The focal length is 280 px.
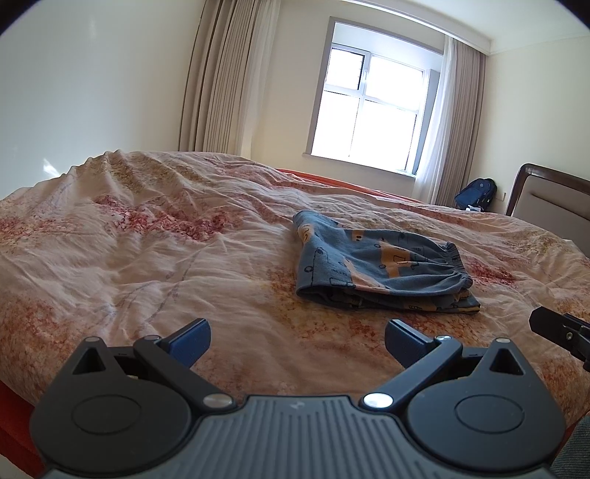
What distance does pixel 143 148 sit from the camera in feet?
6.021

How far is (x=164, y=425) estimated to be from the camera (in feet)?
0.154

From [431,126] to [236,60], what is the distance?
7.064 ft

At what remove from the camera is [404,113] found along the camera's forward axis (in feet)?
10.099

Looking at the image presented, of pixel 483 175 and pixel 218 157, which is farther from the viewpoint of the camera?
pixel 483 175

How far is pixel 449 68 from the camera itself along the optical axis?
82.64 inches

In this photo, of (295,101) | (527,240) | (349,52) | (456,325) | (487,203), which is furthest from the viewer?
(349,52)

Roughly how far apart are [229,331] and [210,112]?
272.2 cm

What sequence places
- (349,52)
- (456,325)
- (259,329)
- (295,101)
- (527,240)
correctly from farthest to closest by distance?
(349,52)
(295,101)
(527,240)
(456,325)
(259,329)

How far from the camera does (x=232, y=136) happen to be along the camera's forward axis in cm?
243.1

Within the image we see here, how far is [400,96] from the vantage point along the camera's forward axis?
2.987 metres

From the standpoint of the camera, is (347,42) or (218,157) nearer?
(218,157)

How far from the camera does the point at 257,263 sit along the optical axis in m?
0.293

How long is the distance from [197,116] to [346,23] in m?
1.884

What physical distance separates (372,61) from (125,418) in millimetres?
3901

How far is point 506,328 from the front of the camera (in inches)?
10.32

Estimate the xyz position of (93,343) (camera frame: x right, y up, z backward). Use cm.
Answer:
(-7.6, -3.2, -7.6)

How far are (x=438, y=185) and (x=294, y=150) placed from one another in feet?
5.126

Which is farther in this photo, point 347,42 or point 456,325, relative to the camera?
point 347,42

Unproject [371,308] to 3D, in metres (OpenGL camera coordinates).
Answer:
(0.069, -0.050, -0.252)

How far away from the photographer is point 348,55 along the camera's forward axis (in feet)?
9.115

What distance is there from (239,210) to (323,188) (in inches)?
13.98

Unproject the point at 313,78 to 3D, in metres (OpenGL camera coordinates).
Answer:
(0.151, 1.800, -2.355)
